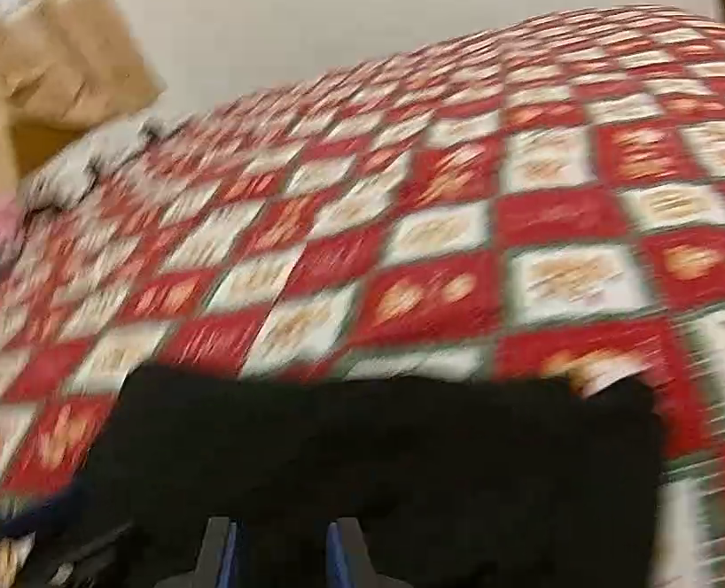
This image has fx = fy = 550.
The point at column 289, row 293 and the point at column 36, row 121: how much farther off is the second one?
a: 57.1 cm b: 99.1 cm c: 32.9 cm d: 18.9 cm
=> b
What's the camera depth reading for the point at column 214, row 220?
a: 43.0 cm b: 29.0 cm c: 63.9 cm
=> c
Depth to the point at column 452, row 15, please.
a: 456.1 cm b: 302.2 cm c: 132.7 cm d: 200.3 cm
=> d
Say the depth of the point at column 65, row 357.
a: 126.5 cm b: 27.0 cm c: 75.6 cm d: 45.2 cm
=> d
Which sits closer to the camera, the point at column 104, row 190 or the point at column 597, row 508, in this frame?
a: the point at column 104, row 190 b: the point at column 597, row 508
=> b
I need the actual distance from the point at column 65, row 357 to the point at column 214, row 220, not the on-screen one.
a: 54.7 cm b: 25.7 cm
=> b
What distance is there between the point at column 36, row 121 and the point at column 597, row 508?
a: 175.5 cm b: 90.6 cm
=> a
